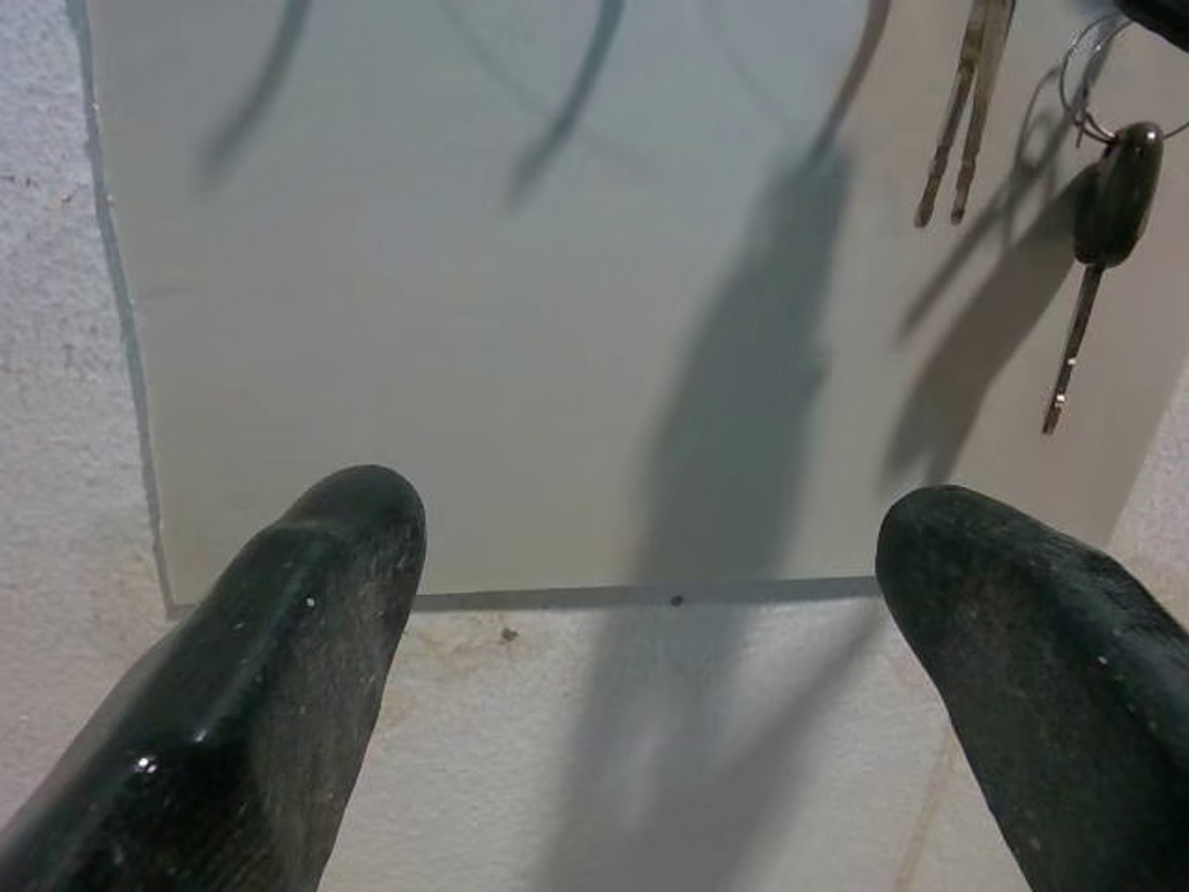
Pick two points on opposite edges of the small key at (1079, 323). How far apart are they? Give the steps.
Actual size: about 8.5 cm
Edges: (1048, 434), (1137, 123)
Apparent size = sqrt((1137 - 1048)^2 + (434 - 123)^2) = 323 px
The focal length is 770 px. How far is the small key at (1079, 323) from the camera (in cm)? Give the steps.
Depth = focal length * actual size / apparent size = 770 * 8.5 / 323 = 20.3 cm
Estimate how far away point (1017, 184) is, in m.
0.198
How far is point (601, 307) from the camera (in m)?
0.190
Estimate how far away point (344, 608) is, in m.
0.074
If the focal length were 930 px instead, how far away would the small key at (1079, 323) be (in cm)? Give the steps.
Depth = focal length * actual size / apparent size = 930 * 8.5 / 323 = 24.5 cm
